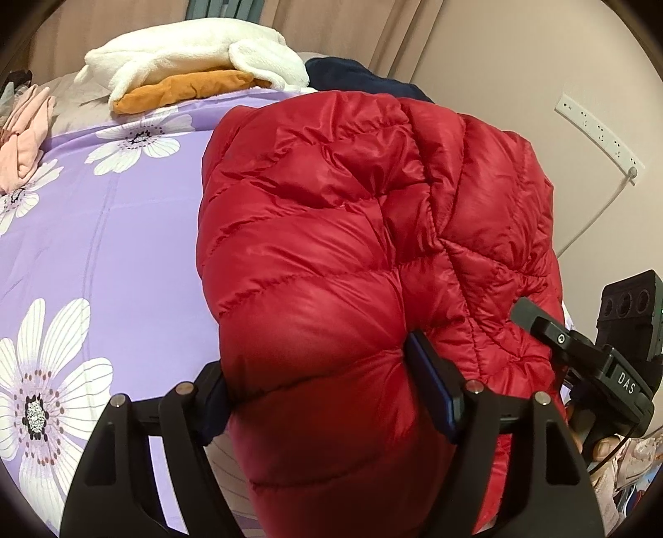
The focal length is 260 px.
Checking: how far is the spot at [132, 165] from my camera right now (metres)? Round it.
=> 0.30 metres
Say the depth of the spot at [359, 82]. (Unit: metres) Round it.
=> 0.48 metres
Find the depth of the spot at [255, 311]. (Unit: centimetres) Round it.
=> 9 centimetres
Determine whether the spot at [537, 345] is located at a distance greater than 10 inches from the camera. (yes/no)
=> no
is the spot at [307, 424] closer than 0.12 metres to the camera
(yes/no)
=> yes
